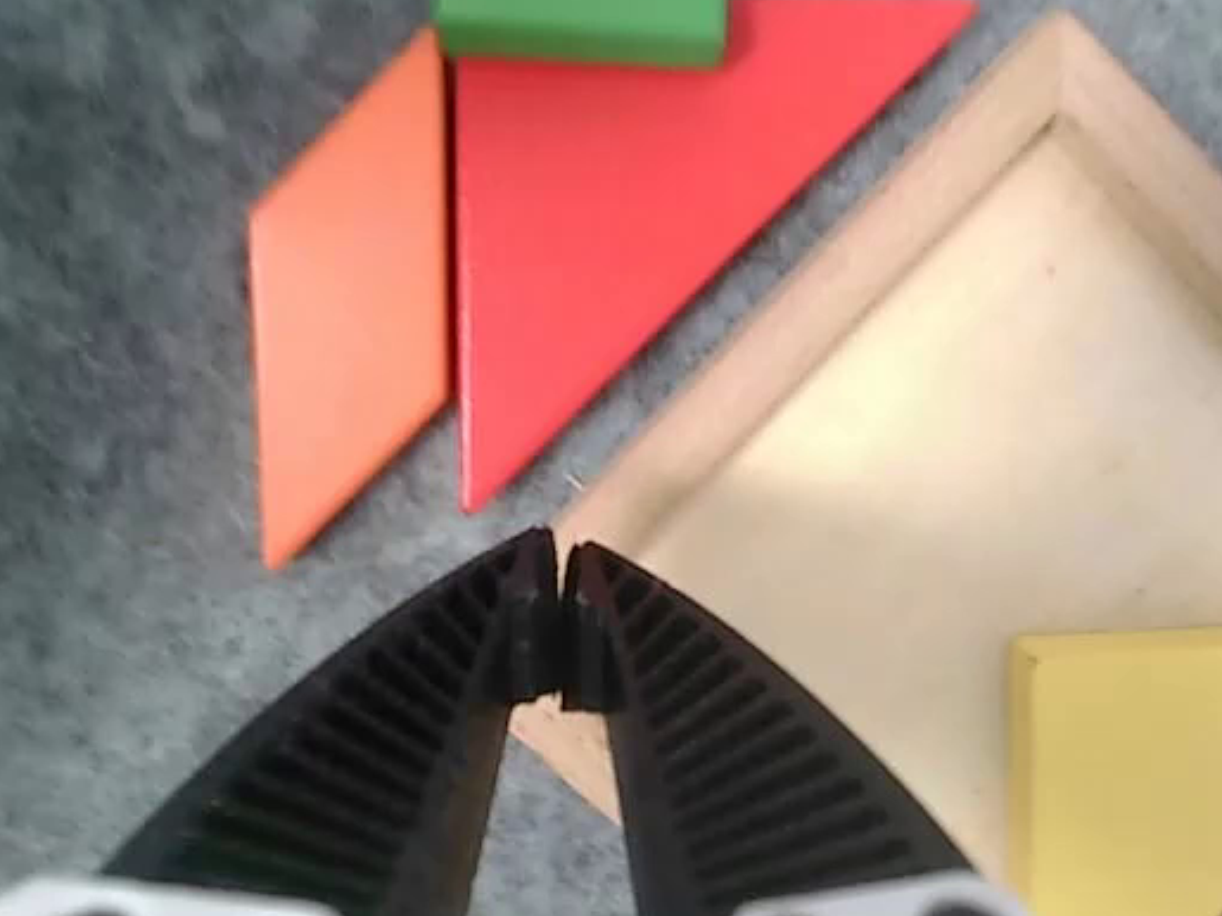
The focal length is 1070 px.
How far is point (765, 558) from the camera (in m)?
0.16
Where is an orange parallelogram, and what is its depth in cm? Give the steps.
Position in the image: (345, 293)
Edge pixels: (250, 299), (447, 295)
Size in the image = √((447 − 250)² + (299 − 295)²) = 197 px
Actual size ≈ 2.5 cm
Distance = focal length × actual size / size in the image = 1070 × 2.5 / 197 = 13.6 cm
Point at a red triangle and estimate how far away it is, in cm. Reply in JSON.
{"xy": [644, 183], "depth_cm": 14.0}
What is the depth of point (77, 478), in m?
0.15
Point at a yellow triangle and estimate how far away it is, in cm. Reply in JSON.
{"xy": [1178, 767], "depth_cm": 15.6}
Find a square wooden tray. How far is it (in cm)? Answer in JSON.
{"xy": [807, 304], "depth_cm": 15.0}
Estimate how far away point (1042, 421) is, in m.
0.15
